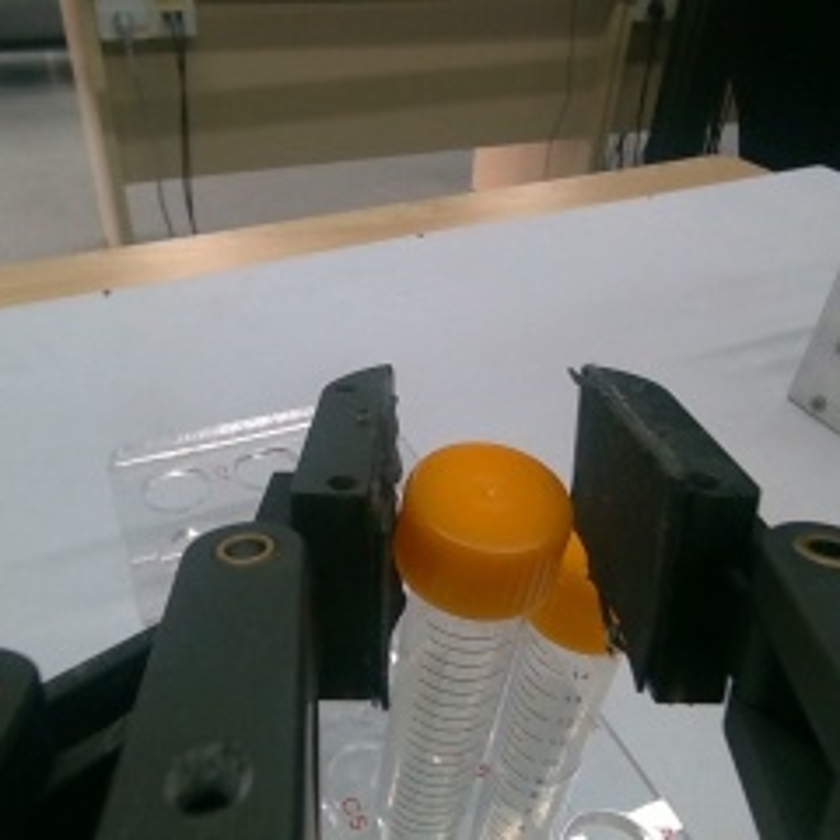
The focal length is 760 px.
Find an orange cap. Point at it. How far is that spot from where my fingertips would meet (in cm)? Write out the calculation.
Where the fingertips would meet: at (476, 433), depth ≈ 11.2 cm
Orange cap: at (488, 516), depth ≈ 9.4 cm
Ahead = object depth - fingertip depth = 9.4 - 11.2 = -1.8 cm
Right of the fingertips ≈ 0.0 cm
Down from the fingertips ≈ 1.0 cm
Total distance = √(ahead² + right² + down²) = √((-1.8)² + 0.0² + 1.0²) = 2.1 cm
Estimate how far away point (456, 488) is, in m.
0.097
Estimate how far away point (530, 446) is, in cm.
33.0
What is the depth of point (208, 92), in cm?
146.4
